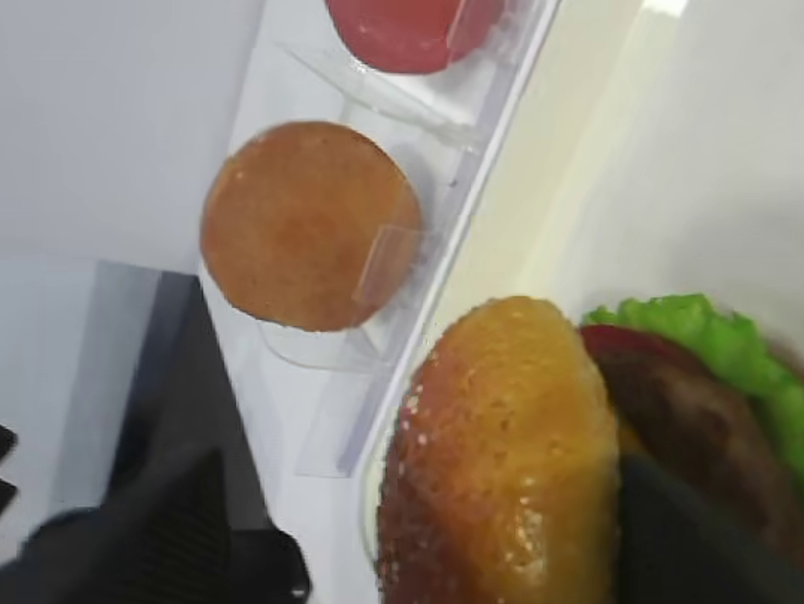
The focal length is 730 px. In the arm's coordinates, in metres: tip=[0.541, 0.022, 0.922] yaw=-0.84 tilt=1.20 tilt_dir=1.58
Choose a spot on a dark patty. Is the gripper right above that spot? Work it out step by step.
Dark patty: at (700, 434)
Spot straight below the gripper: (424, 485)
Offset right in the image ≈ 0.004 m
Offset up in the image ≈ 0.014 m
Image right, in the arm's axes = (cos(yaw), sin(yaw)) = (cos(-0.84), sin(-0.84)) = (0.667, -0.745)
Image up, in the arm's axes = (-sin(yaw), cos(yaw)) = (0.745, 0.667)
Move = offset right · image right + offset up · image up = 0.004 · (0.667, -0.745) + 0.014 · (0.745, 0.667) = (0.013, 0.006) m
Goal = tip + move = (0.541, 0.022) + (0.013, 0.006) = (0.554, 0.028) m
Distance to move = √(0.013² + 0.006²) = 0.014 m
Lined up (within 0.02 m)? 0.014 < 0.02, so yes
